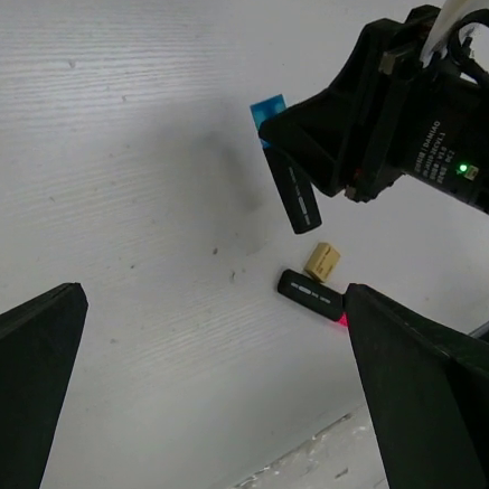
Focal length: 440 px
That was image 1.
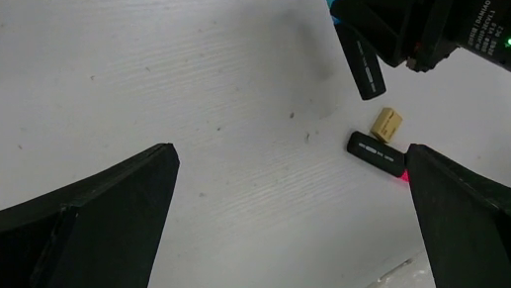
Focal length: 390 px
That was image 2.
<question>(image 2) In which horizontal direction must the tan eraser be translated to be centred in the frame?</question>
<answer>left</answer>
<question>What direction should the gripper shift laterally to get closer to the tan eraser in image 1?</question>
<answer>right</answer>
